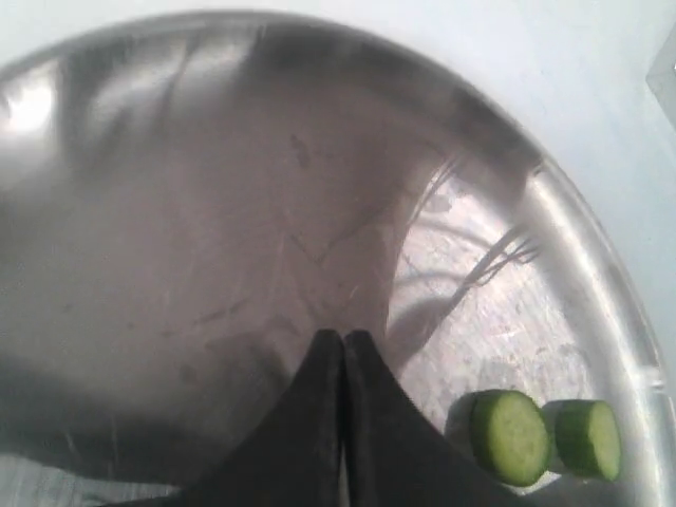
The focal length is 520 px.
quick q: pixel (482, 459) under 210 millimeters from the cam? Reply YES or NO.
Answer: YES
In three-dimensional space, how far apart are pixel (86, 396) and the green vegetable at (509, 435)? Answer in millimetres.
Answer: 118 millimeters
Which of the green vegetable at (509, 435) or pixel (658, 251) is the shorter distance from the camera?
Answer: the green vegetable at (509, 435)
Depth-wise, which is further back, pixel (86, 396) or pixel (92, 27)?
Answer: pixel (92, 27)
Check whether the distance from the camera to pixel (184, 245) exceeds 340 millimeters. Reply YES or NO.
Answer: NO
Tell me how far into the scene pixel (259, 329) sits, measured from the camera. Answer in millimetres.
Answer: 138 millimeters
